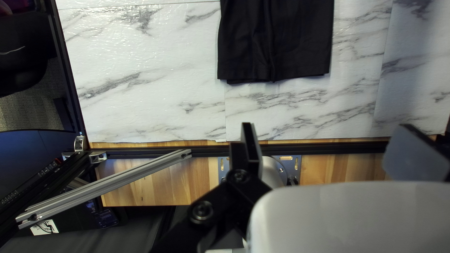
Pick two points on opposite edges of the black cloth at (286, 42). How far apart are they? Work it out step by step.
Actual size ≈ 20.9 cm
Edge pixels: (218, 42), (331, 42)
Size in the image = 331 - 218 = 113 px
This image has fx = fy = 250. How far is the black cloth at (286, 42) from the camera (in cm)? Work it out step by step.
Distance = focal length · actual size / size in the image = 250 · 20.9 / 113 = 46.2 cm
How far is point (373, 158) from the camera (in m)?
0.550
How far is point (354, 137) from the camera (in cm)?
53.0
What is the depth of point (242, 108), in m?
0.516
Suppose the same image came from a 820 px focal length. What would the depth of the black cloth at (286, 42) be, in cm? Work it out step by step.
Distance = focal length · actual size / size in the image = 820 · 20.9 / 113 = 151.7 cm
